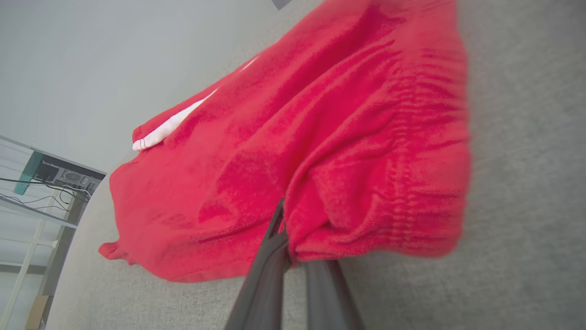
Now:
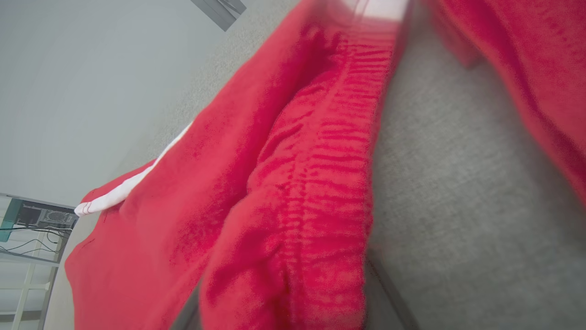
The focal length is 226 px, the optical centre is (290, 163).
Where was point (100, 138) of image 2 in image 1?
[132, 105]
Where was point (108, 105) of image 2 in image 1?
[147, 73]
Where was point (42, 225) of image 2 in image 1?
[58, 183]
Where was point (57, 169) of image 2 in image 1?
[85, 130]
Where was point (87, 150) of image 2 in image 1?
[118, 115]
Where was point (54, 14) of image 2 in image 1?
out of view
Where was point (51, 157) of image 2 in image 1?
[81, 117]
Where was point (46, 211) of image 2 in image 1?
[64, 171]
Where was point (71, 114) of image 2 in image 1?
[109, 76]
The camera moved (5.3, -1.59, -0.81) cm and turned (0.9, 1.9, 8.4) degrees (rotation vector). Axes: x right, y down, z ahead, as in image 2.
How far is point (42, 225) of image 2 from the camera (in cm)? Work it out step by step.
Match in image 1: (58, 183)
Lens distortion: too large to triangulate
Depth by eye ≈ 104.5 cm
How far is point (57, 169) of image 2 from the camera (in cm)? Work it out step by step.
Match in image 1: (85, 130)
Lens distortion: too large to triangulate
Depth by eye ≈ 68.7 cm
